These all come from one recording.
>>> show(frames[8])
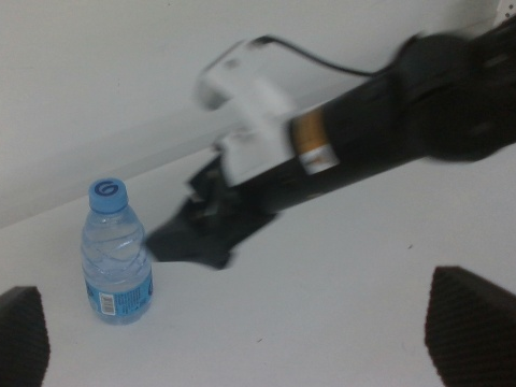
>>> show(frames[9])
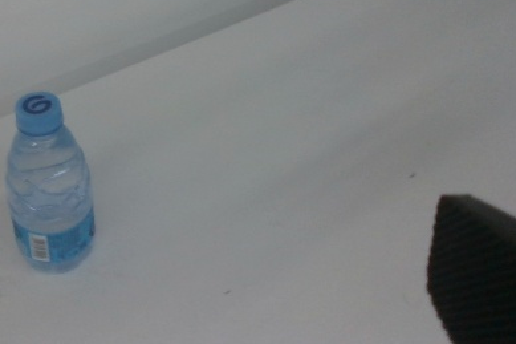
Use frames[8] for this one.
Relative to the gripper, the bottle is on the left.
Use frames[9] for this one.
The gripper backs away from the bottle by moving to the right.
